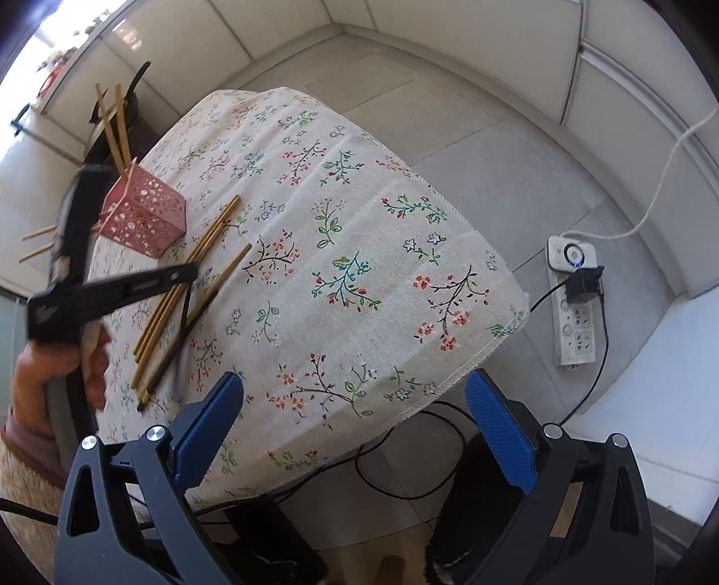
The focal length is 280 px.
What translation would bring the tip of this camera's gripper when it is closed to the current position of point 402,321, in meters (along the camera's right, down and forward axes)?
(0.031, -0.021, 0.054)

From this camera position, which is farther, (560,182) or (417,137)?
(417,137)

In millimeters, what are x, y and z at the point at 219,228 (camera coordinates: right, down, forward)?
(-142, -73, 261)

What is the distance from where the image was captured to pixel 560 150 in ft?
1.42

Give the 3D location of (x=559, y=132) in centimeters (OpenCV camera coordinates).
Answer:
(44.1, -35.7, 39.3)

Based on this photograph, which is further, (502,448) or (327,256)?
(327,256)

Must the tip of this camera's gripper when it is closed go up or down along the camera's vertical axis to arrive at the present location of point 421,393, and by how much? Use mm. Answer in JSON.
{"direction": "down", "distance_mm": 26}

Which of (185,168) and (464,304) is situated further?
(185,168)

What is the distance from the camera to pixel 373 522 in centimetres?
36.9

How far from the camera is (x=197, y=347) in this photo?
0.769 ft

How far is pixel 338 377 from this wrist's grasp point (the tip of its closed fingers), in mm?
60

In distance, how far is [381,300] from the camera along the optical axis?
0.19 m

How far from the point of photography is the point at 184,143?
1.187ft

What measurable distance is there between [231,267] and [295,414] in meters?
0.15

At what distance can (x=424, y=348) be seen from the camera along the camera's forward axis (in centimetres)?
17.3

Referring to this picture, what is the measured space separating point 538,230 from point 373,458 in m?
0.49

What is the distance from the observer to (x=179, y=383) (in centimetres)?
23.2

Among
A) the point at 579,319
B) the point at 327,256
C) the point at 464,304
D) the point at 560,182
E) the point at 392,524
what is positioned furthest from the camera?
the point at 560,182

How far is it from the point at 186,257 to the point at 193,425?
260 mm

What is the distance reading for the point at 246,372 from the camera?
0.683ft

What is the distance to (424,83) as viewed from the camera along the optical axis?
59.7 cm

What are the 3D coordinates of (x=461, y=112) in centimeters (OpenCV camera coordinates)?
(26.1, -45.5, 53.4)

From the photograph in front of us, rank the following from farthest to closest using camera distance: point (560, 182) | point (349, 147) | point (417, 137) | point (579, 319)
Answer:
point (417, 137)
point (560, 182)
point (579, 319)
point (349, 147)

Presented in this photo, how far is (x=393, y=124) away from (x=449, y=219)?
20.62 inches

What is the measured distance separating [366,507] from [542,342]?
0.41m

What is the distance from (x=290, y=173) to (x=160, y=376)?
0.26 meters

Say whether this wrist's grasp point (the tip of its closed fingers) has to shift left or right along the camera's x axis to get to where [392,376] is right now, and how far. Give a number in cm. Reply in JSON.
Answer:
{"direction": "right", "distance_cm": 2.3}
